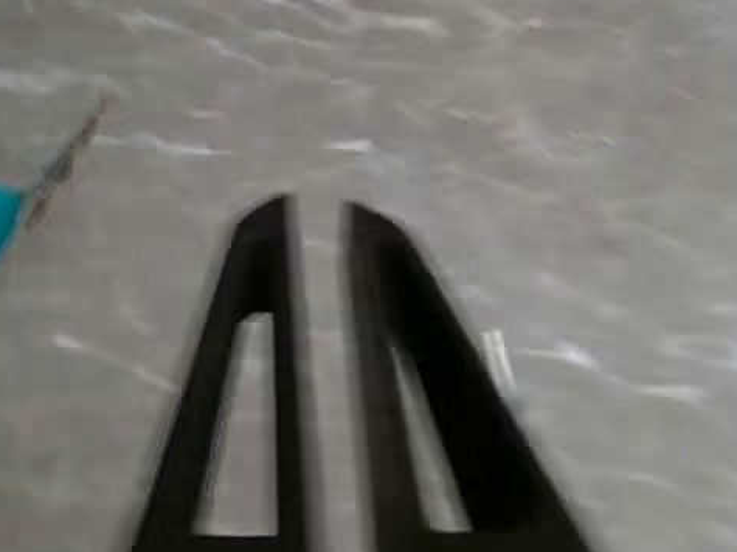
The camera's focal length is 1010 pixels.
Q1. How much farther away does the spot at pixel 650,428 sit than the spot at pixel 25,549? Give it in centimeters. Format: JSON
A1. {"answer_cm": 10.0}

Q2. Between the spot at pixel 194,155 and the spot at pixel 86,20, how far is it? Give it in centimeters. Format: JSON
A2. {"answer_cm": 6.4}

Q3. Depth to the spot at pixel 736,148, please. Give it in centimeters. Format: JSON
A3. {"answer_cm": 44.0}

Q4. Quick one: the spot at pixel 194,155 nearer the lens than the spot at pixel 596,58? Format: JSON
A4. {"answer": true}

